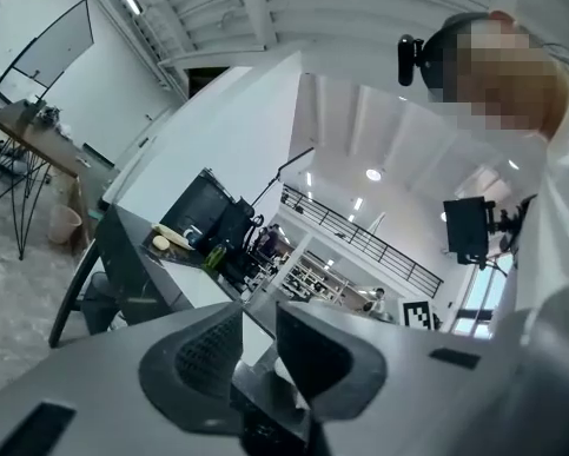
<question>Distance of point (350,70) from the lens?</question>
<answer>Somewhere near 1.191 meters.</answer>
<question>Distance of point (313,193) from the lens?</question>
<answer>Somewhere near 7.311 meters.</answer>
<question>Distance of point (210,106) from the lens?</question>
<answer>Somewhere near 1.087 meters.</answer>
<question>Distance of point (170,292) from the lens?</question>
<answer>Somewhere near 0.393 meters.</answer>
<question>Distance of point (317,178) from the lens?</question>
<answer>Somewhere near 7.231 meters.</answer>
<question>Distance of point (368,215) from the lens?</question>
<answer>Somewhere near 6.703 meters.</answer>
